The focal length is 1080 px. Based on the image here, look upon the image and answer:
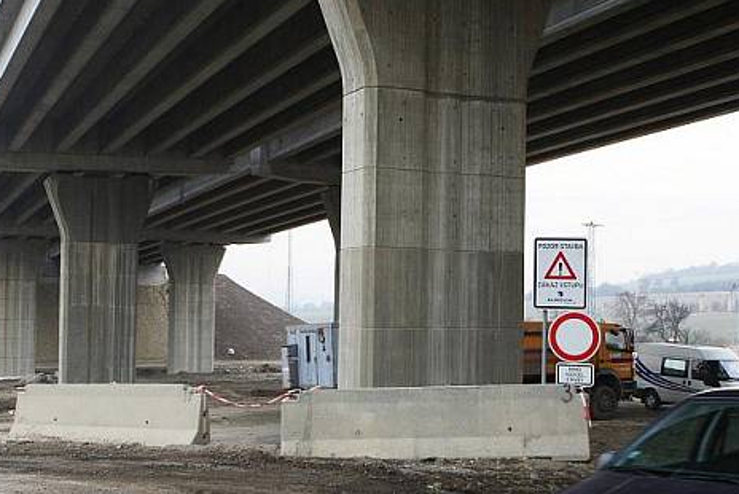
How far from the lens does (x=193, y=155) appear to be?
37.5 metres

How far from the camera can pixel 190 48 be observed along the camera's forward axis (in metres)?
24.7

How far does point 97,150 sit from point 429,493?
27.2m

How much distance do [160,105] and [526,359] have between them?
12.0 m

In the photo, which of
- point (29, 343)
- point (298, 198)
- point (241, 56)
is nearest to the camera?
point (241, 56)

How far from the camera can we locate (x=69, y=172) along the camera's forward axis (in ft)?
126

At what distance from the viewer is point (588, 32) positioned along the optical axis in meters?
23.0

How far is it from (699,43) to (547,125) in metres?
9.60

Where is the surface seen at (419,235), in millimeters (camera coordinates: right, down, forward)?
(689, -165, 15019)

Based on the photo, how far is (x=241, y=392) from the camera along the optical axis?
38.2m

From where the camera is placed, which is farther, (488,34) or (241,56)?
(241,56)

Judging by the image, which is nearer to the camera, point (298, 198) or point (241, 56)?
point (241, 56)

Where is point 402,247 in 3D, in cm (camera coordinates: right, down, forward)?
(44, 1, 1489)

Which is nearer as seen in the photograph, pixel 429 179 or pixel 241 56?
pixel 429 179

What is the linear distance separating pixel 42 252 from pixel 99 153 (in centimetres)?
2900

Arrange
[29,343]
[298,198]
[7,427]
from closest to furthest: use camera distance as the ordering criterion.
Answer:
[7,427] → [298,198] → [29,343]

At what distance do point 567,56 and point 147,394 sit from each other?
12.5m

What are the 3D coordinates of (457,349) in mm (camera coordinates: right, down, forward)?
(1247, 1456, 15391)

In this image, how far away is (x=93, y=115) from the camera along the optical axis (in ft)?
100

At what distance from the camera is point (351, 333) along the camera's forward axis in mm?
15073

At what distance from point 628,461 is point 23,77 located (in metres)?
24.6

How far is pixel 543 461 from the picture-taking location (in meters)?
13.5

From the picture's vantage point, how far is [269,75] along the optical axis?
2525cm
